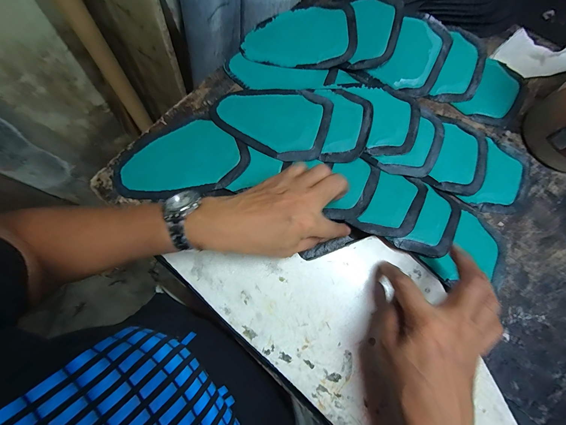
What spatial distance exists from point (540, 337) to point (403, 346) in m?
0.207

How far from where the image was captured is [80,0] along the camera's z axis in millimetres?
592

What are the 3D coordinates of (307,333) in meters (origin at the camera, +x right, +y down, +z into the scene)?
(0.025, 0.125, 0.272)

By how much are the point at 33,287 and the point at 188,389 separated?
0.170 m

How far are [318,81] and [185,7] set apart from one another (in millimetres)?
280

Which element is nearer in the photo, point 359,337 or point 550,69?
point 359,337

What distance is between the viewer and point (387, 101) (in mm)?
351

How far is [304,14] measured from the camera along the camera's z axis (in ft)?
1.300

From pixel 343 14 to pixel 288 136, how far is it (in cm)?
20.8

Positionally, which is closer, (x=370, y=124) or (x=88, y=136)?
(x=370, y=124)

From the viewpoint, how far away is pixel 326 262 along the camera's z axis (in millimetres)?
293

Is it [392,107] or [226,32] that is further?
[226,32]

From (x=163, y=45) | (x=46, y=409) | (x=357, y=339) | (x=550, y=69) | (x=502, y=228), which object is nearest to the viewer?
(x=46, y=409)

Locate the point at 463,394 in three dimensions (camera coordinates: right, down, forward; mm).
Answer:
(134, 135, 196)

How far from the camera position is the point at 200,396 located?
0.197 m

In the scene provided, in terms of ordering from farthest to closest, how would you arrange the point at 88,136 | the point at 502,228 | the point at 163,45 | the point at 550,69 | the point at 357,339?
1. the point at 88,136
2. the point at 163,45
3. the point at 550,69
4. the point at 502,228
5. the point at 357,339

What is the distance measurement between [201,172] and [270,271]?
156 mm

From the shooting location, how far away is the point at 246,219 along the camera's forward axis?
23.9 cm

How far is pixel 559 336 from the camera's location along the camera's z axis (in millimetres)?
289

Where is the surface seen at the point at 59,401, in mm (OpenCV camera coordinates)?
(-129, 109, 151)

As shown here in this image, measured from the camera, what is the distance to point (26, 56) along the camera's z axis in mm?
604

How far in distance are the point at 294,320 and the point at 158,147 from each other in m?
0.277

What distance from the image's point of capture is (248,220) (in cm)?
23.9
